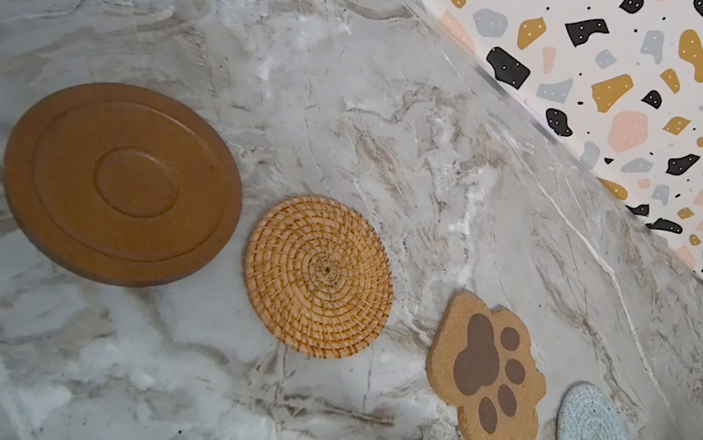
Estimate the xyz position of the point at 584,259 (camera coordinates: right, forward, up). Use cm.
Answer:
(26.7, 51.1, -4.3)

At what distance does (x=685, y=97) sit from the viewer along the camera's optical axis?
51.2 cm

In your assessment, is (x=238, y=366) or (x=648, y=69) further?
(x=648, y=69)

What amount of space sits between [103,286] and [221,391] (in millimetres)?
78

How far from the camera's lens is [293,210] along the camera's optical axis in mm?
345

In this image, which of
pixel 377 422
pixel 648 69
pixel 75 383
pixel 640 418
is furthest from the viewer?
pixel 648 69

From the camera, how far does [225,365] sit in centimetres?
29.1

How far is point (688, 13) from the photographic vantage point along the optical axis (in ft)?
1.477

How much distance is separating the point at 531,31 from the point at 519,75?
53 mm

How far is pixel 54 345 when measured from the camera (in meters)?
0.261

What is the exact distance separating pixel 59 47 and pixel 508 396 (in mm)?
367

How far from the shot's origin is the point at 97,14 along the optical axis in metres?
0.336

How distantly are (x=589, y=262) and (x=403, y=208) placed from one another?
265 millimetres

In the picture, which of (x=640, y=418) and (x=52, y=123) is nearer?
(x=52, y=123)

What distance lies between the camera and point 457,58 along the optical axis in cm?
51.8

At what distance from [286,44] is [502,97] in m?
0.259

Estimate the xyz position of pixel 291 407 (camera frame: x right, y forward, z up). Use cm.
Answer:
(-3.2, 29.8, -10.5)

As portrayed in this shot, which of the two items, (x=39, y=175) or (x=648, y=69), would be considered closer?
(x=39, y=175)

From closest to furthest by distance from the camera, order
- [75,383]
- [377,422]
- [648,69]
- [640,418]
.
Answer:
[75,383]
[377,422]
[640,418]
[648,69]

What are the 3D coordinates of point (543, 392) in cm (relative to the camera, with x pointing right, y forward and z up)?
(17.1, 39.6, -14.4)

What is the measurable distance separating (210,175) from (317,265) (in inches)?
3.28

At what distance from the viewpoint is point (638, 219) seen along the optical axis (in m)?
0.663

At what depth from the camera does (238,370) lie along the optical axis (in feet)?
0.961
